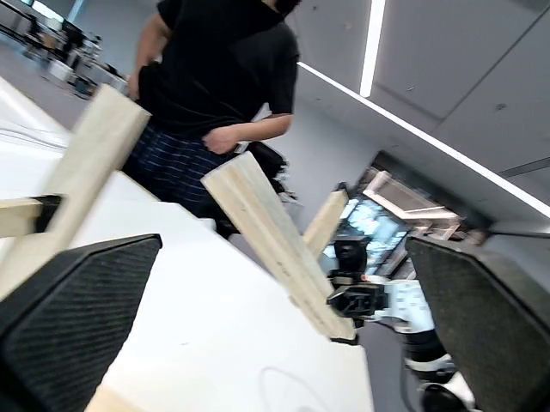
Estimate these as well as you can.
Say which is more distant from the camera: the spot at pixel (278, 76) or the spot at pixel (433, 275). Format: JSON
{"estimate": "spot at pixel (278, 76)"}

Say which is more distant from the camera: the spot at pixel (11, 142) or the spot at pixel (171, 181). Format: JSON
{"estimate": "spot at pixel (171, 181)"}

Say which is more distant from the camera: the spot at pixel (33, 141) or the spot at pixel (280, 113). Format: JSON
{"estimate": "spot at pixel (280, 113)"}

Work out how far the spot at pixel (280, 113) is from the spot at pixel (278, 76). In cm, please. Format: JSON
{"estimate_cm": 12.2}

camera to the spot at pixel (460, 394) distance pls
In cm, please. Format: JSON
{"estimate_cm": 31.6}

From the spot at pixel (11, 142), how far is the spot at pixel (171, 181), in cm? Format: JSON
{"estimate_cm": 43.2}

The spot at pixel (460, 394) and the spot at pixel (433, 275): distance, in cm? Format: JSON
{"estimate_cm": 35.1}

